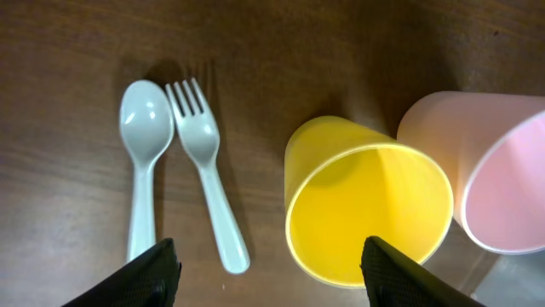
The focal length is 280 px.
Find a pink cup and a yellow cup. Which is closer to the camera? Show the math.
Pink cup: at (478, 131), depth ≈ 12.4 cm
Yellow cup: at (368, 187), depth ≈ 17.4 cm
Comparison: 12.4 < 17.4
Answer: pink cup
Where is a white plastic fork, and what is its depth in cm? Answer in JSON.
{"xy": [193, 116], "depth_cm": 17.7}
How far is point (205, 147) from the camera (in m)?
0.185
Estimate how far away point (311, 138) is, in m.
0.154
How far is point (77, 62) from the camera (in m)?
0.166
